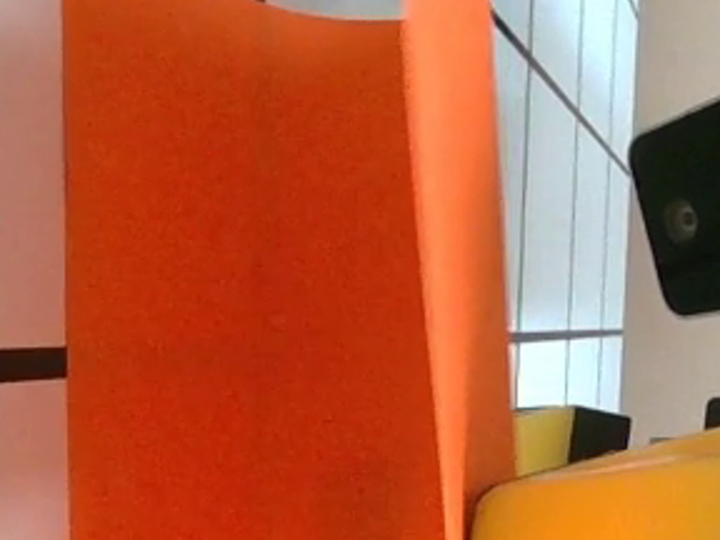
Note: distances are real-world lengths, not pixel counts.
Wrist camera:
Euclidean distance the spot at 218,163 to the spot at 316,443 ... 5.3cm
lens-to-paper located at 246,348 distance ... 16.9cm
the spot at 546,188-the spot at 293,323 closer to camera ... The spot at 293,323
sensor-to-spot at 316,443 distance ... 17.8cm
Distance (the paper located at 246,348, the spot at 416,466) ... 4.0cm
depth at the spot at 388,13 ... 23.1cm
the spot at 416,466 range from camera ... 18.3cm
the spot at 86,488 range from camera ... 13.1cm
